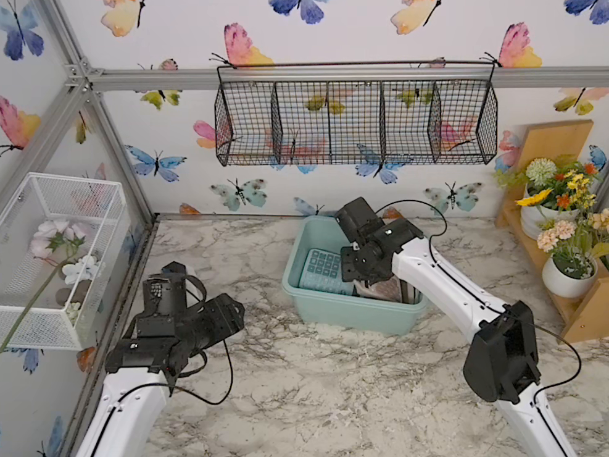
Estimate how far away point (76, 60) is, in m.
0.91
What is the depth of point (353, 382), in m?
0.94
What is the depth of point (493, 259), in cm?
114.9
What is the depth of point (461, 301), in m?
0.65
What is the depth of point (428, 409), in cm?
90.8
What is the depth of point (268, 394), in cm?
92.5
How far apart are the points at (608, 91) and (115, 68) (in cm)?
104.3
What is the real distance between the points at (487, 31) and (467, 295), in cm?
57.1
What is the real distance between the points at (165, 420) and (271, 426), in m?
0.20
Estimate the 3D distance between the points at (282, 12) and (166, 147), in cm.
43.3
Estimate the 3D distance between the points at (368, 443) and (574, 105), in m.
0.84
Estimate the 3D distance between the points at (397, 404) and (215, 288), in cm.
49.5
